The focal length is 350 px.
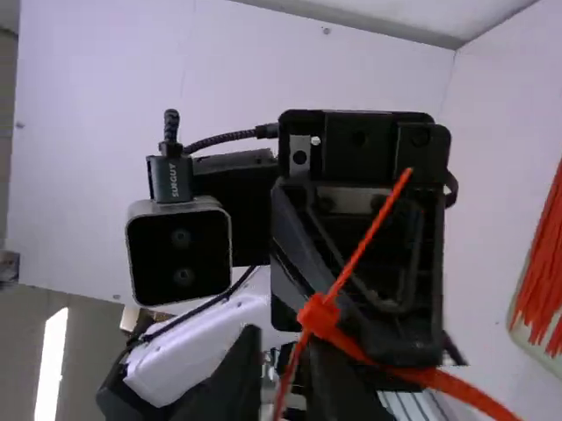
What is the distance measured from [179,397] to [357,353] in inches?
11.61

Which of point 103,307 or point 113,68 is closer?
point 113,68

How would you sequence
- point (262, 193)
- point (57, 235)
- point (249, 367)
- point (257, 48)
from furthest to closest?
point (57, 235), point (257, 48), point (262, 193), point (249, 367)

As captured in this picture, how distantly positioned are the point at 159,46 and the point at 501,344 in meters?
0.86

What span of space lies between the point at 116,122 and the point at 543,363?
34.94 inches

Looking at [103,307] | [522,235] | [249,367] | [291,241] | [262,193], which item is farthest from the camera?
[103,307]

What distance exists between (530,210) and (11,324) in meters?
3.07

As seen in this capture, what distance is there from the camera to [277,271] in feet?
0.46

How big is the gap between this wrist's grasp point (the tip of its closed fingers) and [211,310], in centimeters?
22.9

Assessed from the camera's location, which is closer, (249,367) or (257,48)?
(249,367)

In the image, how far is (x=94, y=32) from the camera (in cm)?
76.8

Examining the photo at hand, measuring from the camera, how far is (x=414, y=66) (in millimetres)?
788

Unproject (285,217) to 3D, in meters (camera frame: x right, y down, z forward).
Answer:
(0.001, 0.001, 0.124)

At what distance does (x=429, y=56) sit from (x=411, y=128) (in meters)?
0.79

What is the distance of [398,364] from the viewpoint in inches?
2.87

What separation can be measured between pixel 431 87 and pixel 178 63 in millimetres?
585

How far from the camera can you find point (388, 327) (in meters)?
0.08

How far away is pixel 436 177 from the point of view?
132 mm

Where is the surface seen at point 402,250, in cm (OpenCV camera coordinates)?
(4.4, 1.3, 12.5)

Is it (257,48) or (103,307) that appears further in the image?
(103,307)

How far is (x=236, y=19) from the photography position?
0.77 metres

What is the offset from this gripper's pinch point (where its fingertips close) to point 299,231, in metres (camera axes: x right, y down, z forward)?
(0.005, -0.029, 0.020)

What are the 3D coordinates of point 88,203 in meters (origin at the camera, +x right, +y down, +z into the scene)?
(-0.469, -0.026, 0.827)

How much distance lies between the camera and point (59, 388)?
3.00 meters

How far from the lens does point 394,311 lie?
0.274 ft

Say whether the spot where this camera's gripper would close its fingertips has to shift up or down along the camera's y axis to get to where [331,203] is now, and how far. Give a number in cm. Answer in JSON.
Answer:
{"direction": "up", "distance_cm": 3.9}

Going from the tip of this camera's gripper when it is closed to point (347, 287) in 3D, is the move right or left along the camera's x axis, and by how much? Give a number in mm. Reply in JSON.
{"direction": "right", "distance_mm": 17}
